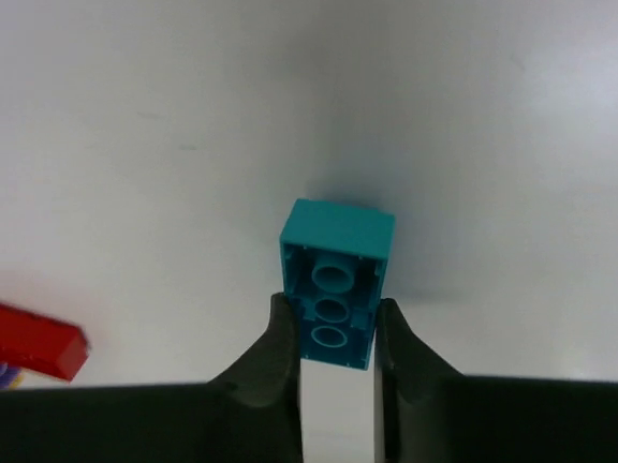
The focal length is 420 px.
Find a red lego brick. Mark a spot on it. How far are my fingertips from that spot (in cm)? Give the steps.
Where the fingertips would meet: pixel (343, 302), depth ≈ 14.9 cm
Red lego brick: pixel (46, 345), depth ≈ 23.4 cm
Ahead = object depth − fingertip depth = 23.4 − 14.9 = 8.5 cm
Right of the fingertips ≈ -16.8 cm
Down from the fingertips ≈ 3.7 cm
Distance = √(ahead² + right² + down²) = √(8.5² + (-16.8)² + 3.7²) = 19.2 cm
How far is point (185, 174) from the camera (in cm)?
14.4
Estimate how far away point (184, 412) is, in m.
0.044
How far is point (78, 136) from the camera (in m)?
0.142
